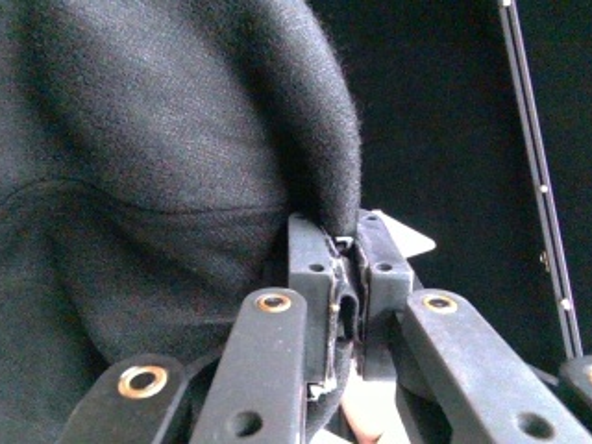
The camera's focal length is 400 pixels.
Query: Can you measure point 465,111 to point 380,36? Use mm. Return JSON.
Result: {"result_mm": 354}
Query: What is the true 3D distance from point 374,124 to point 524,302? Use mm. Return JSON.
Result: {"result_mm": 701}
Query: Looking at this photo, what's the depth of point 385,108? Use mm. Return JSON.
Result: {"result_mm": 1265}
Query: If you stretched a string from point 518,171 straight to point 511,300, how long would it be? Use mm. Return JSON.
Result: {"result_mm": 383}
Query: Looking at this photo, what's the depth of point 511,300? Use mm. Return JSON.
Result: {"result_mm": 1188}
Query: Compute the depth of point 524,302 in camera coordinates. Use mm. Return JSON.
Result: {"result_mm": 1173}
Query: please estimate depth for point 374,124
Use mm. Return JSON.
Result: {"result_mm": 1288}
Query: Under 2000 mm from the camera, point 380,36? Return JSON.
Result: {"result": true}
